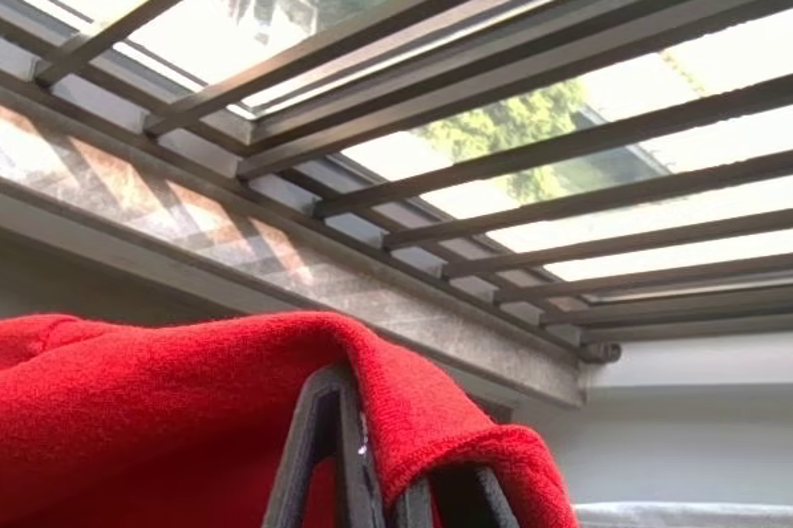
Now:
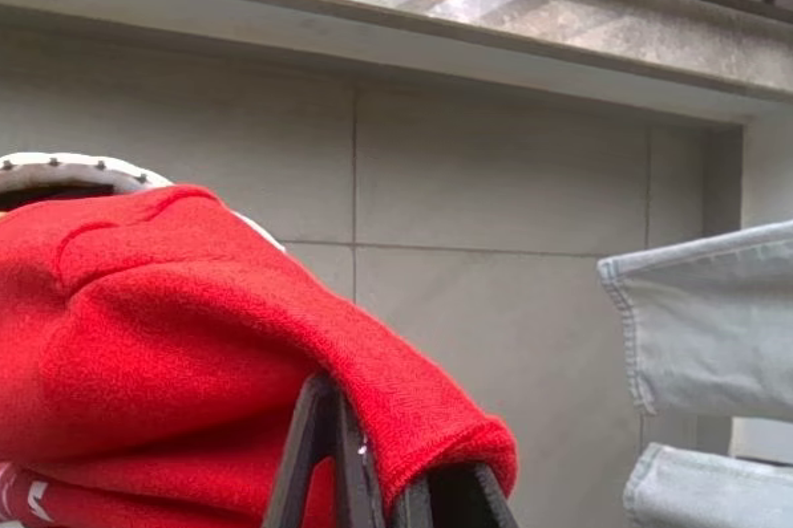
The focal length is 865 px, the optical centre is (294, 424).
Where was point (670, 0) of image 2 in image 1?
[470, 311]
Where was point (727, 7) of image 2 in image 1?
[511, 324]
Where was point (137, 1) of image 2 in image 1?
[35, 222]
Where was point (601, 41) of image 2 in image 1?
[415, 332]
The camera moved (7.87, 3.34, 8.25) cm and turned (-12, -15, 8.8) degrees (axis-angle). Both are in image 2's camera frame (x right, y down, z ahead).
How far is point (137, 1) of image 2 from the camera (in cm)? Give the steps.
Match in image 1: (35, 222)
Lens distortion: small
Without the rotation = (35, 222) rotated by (12, 15, -8.8) degrees = (217, 60)
Disparity in x = 217 - 137 = 80 px
Pixels from centre = 217 - 294 = -77 px
Depth = (focal length * move right - pixels from centre * move ahead) / disparity = (865 * 7.87 - (-77) * 8.25) / 80 = (6807.55 - (-635.25)) / 80 = 7442.8 / 80 = 93.0 cm
